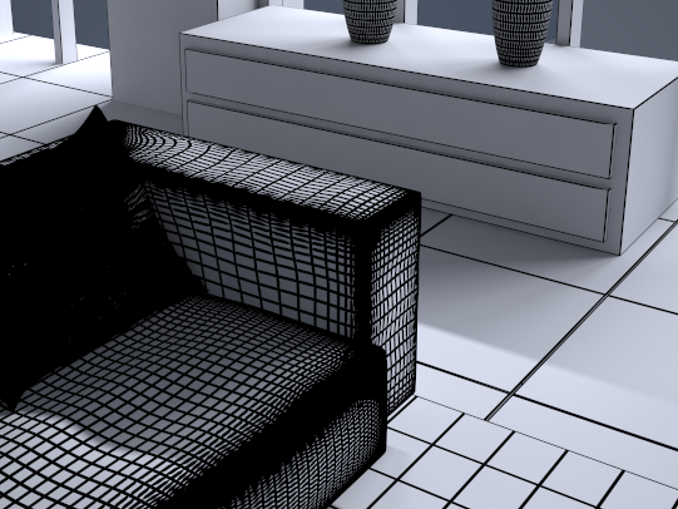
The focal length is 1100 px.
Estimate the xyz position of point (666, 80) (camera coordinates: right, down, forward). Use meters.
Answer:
(0.99, -0.53, 3.38)

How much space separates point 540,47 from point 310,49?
0.77 meters

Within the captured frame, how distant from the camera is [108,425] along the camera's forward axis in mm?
1939

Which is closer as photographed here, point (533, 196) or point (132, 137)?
point (132, 137)

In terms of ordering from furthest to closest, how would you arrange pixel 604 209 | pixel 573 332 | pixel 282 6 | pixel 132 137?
pixel 282 6 > pixel 604 209 > pixel 573 332 > pixel 132 137

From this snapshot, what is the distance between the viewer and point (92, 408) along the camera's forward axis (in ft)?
6.50

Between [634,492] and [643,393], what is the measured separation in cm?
39

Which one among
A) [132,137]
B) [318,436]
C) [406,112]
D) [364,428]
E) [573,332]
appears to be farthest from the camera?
[406,112]

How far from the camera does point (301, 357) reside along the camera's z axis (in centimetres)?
214

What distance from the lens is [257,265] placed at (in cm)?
228

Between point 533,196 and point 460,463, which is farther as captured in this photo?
point 533,196

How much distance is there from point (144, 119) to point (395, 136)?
4.31 feet

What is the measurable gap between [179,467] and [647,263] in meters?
1.88

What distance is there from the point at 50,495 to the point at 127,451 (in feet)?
0.51

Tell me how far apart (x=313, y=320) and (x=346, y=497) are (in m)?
0.35

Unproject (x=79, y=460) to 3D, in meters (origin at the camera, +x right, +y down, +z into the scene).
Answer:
(-0.43, 0.34, 1.84)

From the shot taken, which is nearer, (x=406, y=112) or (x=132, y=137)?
(x=132, y=137)

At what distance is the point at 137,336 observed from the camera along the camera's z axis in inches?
88.1

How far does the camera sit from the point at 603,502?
7.45 feet

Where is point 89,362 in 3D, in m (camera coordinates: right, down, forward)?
(-0.48, 0.21, 2.14)

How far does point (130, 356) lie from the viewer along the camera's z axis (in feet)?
7.08

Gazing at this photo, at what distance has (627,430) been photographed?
8.21 feet

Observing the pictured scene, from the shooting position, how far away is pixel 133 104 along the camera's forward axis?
464cm
